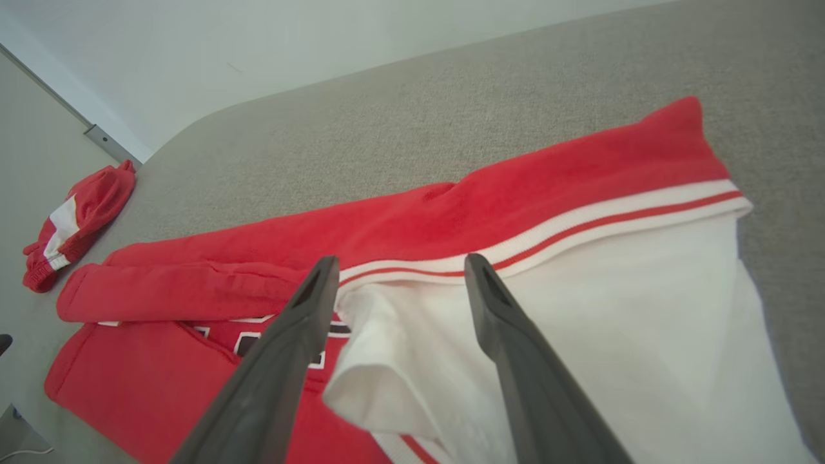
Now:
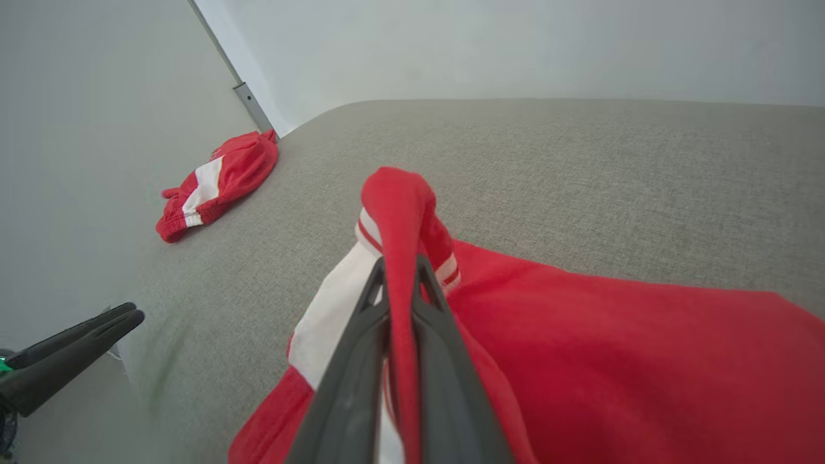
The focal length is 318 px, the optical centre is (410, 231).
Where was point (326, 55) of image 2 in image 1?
[175, 80]
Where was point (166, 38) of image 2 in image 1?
out of view
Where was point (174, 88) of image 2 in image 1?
[19, 154]
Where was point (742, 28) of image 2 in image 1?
out of view
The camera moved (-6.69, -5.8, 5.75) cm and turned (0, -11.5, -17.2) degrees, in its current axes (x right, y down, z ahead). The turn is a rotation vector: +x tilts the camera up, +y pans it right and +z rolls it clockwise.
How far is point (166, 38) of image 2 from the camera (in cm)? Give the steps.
Same point in image 1: out of view, so can't triangulate
Depth by eye ≈ 81.4 cm
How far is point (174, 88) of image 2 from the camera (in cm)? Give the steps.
Same point in image 1: (19, 154)
Lens distortion: too large to triangulate
Depth by eye ≈ 86.4 cm
